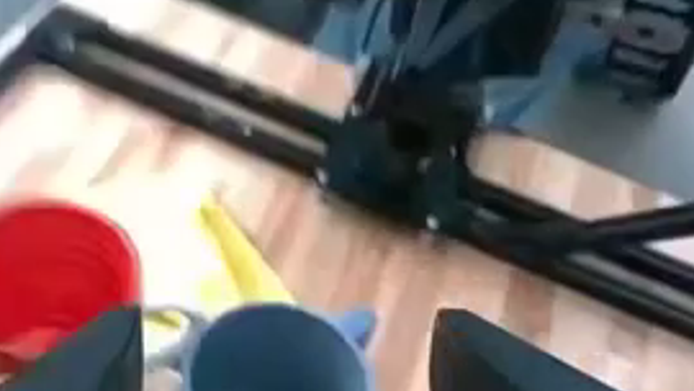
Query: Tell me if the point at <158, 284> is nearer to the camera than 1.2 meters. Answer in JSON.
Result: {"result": true}
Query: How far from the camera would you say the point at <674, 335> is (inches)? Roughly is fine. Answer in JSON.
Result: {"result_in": 31}
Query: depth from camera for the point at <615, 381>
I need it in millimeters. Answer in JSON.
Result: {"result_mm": 739}
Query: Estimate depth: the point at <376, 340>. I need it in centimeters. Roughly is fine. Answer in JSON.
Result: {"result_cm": 70}
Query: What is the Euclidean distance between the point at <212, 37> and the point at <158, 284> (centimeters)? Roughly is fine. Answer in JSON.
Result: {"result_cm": 34}
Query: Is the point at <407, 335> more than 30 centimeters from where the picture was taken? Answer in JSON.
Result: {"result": true}
